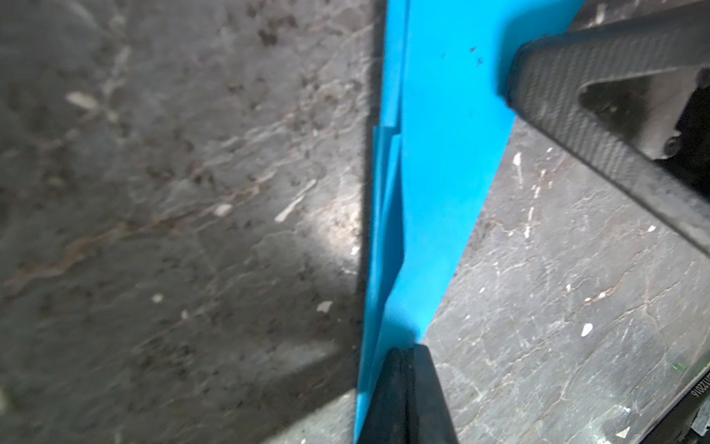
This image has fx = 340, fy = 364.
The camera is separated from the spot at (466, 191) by 9.0 cm.
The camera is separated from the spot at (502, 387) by 13.9 cm.
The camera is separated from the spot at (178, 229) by 6.9 cm.
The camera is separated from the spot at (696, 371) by 27.7 cm.
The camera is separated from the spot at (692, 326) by 22.7 cm.
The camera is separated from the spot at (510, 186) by 9.8 cm.
